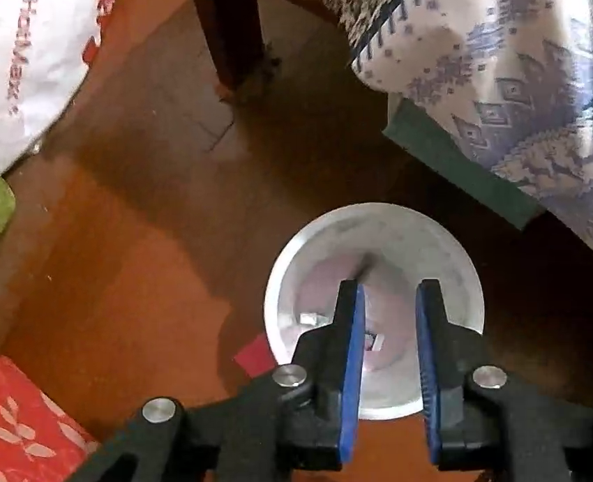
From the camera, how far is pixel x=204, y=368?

53.1 cm

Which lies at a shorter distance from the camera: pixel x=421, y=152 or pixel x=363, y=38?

Pixel x=363, y=38

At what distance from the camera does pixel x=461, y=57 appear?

17.5 cm

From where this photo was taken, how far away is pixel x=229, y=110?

58.6 cm

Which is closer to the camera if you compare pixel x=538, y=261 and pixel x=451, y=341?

Pixel x=451, y=341

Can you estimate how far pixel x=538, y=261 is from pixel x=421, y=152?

22.5 cm

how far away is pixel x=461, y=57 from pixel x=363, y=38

5.3 cm

